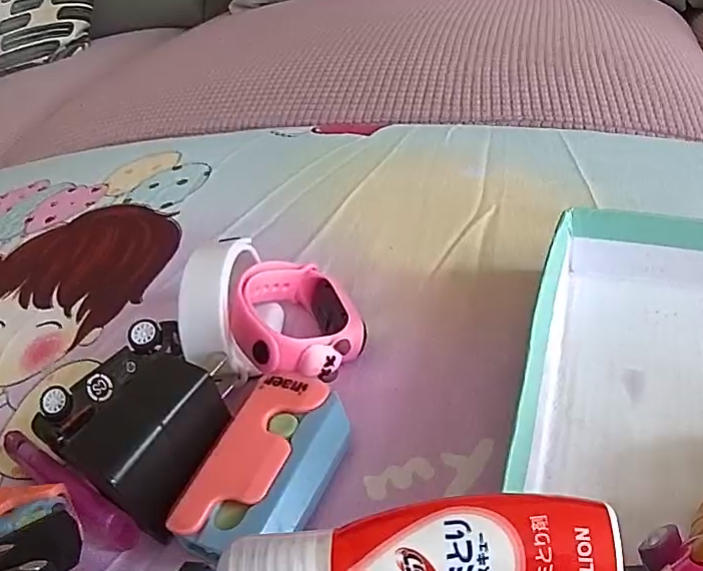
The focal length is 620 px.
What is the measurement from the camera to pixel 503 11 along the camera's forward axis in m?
0.597

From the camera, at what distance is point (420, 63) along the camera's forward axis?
49.7cm

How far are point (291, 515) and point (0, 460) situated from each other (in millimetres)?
152

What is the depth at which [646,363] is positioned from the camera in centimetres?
20.2

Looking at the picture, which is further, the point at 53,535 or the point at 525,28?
the point at 525,28

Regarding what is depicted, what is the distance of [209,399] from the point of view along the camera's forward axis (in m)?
0.199

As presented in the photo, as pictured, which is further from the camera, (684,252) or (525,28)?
(525,28)

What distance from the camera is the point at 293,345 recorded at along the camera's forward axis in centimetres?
20.9

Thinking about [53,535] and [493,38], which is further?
[493,38]

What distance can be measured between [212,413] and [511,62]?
15.83 inches

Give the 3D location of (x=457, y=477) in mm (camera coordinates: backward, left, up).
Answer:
(-188, -34, -61)

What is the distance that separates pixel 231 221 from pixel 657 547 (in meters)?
0.263

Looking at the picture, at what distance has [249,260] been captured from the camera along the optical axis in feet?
0.830

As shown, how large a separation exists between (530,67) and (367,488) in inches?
15.48

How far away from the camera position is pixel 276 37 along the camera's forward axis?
25.23 inches

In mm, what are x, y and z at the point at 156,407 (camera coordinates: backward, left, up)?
(-188, 63, -37)

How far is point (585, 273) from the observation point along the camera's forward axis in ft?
0.793
